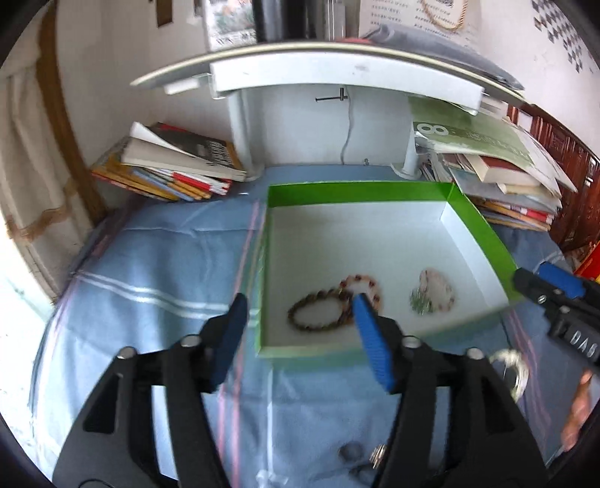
- What's the range from the camera to the spot at pixel (396,124)?
- about 42.9 centimetres
- How much is the distance from the spot at pixel (396,124) to the spot at pixel (448,97)?
- about 32.1 centimetres
- Estimate the camera's range to the spot at pixel (443,183).
- about 28.1 centimetres
- how far between the spot at pixel (458,343) and the spot at pixel (157,113)
- about 66.4 centimetres
- Quick one: depth of the spot at pixel (448,97)?
- about 14.4 centimetres
- How far from the camera would you say the spot at pixel (121,167) is?
- about 32.9 centimetres
